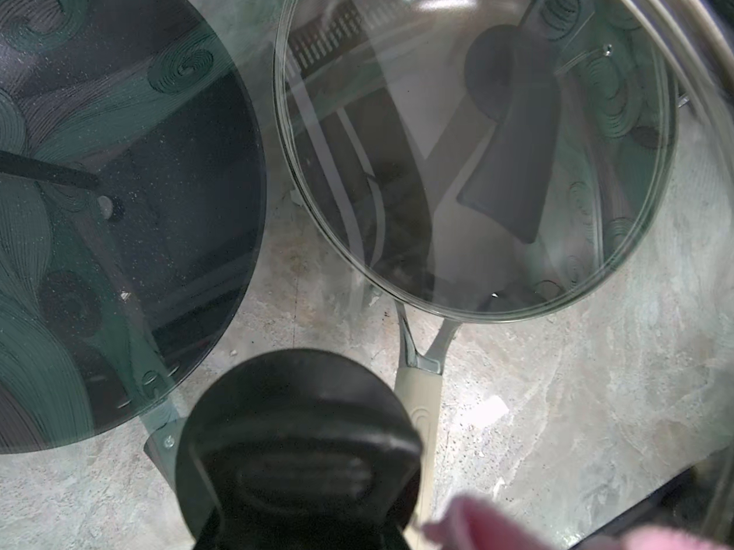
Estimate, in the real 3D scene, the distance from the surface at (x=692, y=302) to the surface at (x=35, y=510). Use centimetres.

approx 64.2 cm

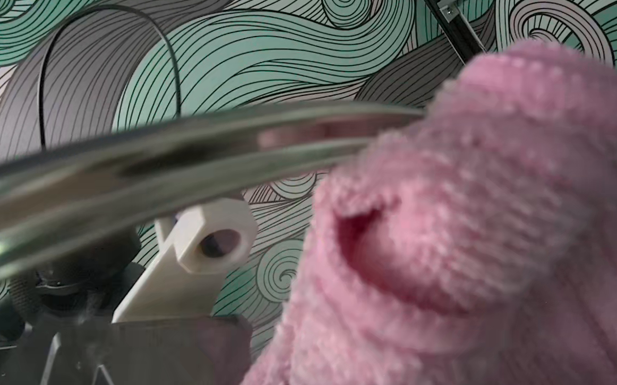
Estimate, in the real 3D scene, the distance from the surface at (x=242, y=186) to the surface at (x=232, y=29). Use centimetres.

approx 62.7 cm

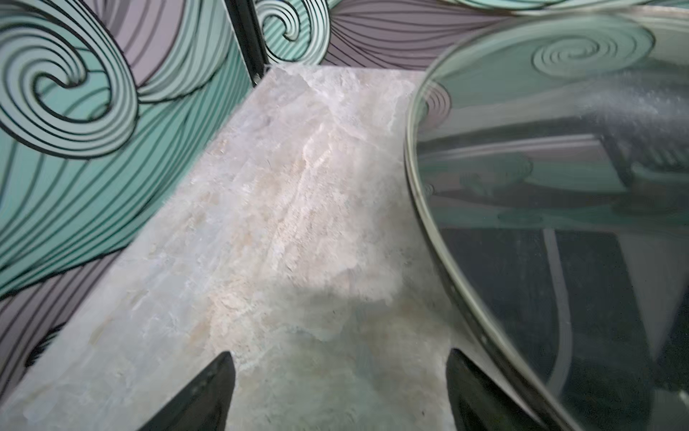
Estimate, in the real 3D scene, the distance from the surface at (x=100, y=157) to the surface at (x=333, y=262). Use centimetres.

approx 24.8 cm

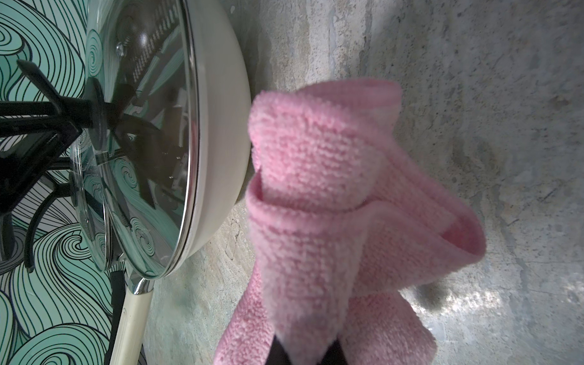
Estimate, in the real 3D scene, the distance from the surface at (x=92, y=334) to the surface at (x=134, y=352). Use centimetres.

approx 58.2 cm

